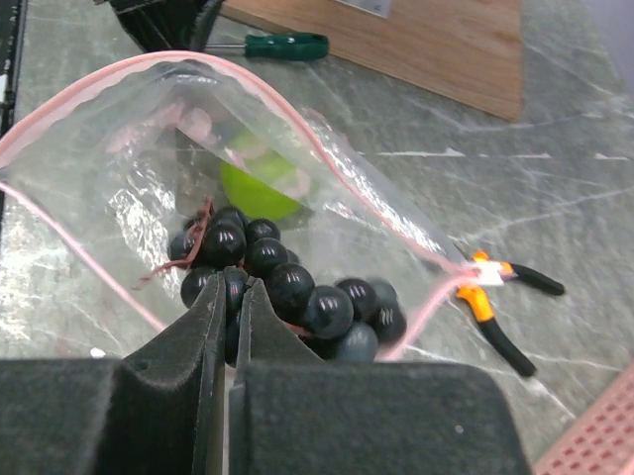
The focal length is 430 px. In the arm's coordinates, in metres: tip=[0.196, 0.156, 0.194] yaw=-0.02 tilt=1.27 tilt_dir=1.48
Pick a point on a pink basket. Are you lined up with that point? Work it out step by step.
Pink basket: at (606, 445)
Spot straight below the gripper: (196, 354)
Gap right in the picture ~ 0.290 m
Gap up in the picture ~ -0.064 m
Picture right, in the arm's axes = (cos(yaw), sin(yaw)) = (cos(-0.02), sin(-0.02)) = (1.000, -0.020)
Picture up, in the arm's axes = (-sin(yaw), cos(yaw)) = (0.020, 1.000)
Move = gap right * picture right + gap up * picture up = 0.290 * (1.000, -0.020) + (-0.064) * (0.020, 1.000) = (0.289, -0.070) m
New position = tip + move = (0.196, 0.156) + (0.289, -0.070) = (0.485, 0.086) m
Distance to move = sqrt(0.289**2 + (-0.070)**2) = 0.297 m
Lined up (within 0.02 m)? 0.297 >= 0.02, so no
